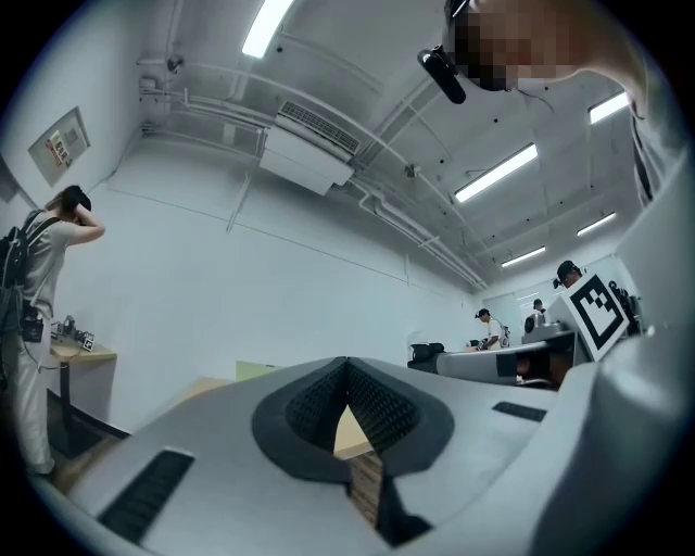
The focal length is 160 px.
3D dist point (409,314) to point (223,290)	251 cm
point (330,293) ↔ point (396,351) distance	125 cm
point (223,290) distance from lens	123 cm
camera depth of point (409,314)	252 cm
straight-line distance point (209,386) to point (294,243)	152 cm
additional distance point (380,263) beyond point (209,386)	176 cm
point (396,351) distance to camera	211 cm
